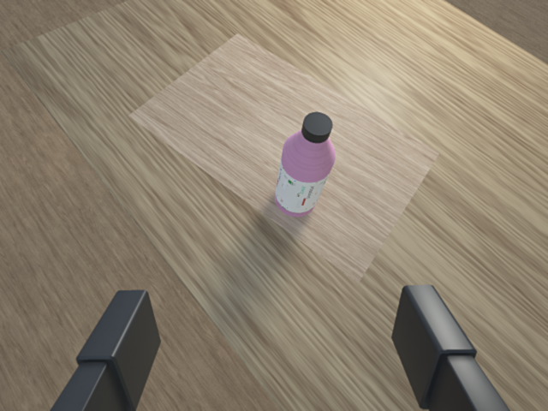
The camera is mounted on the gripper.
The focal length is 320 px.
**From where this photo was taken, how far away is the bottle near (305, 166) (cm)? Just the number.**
34.3

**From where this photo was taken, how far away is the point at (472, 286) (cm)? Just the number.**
42.7

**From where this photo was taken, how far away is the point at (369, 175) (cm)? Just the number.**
49.2

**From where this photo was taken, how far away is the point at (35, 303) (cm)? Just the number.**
124.6

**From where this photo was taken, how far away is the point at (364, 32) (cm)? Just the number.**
64.3

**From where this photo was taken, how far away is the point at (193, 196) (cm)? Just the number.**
45.3

